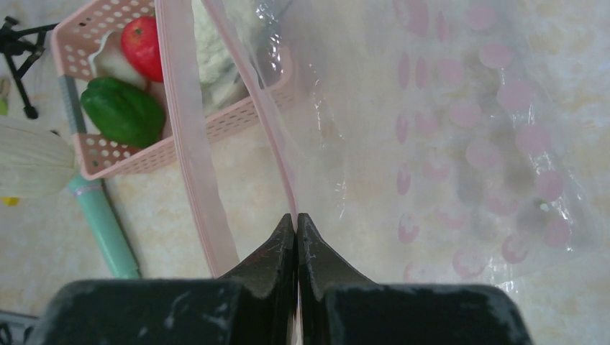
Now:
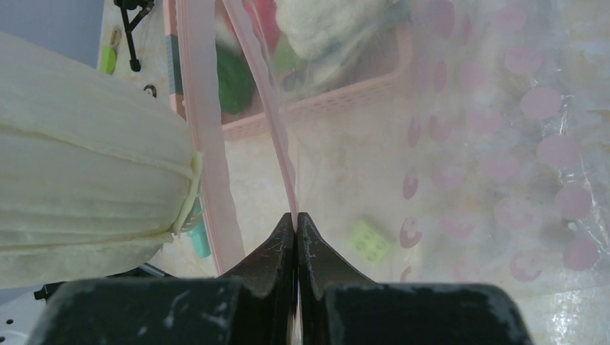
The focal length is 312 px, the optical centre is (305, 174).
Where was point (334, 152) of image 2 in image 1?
[249, 165]
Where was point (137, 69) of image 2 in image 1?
[34, 116]
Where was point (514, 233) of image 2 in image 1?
[412, 206]
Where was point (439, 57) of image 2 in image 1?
[324, 66]
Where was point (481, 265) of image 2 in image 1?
[392, 240]
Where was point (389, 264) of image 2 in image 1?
hidden
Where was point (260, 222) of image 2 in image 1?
[190, 248]
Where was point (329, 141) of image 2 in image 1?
[243, 156]
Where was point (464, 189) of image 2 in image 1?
[365, 176]
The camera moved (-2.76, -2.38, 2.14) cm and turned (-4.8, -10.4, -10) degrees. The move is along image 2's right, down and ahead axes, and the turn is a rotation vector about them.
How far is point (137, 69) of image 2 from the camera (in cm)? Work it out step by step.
In image 1: (34, 116)
Lens distortion: small
Without the rotation = (34, 116) rotated by (4.8, 10.4, 10) degrees = (130, 60)
Parallax in y = 60 − 69 = -9 px, too small to triangulate
Depth ≈ 56.8 cm
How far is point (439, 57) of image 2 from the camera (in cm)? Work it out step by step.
In image 1: (324, 66)
Lens distortion: small
Without the rotation = (324, 66) rotated by (4.8, 10.4, 10) degrees = (406, 42)
Parallax in x = 406 − 439 = -33 px
Pixels from centre = 406 − 305 = 101 px
Depth = (focal length × move right − pixels from centre × move ahead) / parallax = (312 × (-2.76) − 101 × 2.14) / (-33) = (-861.12 − 216.14) / (-33) = -1077.26 / (-33) = 32.6 cm
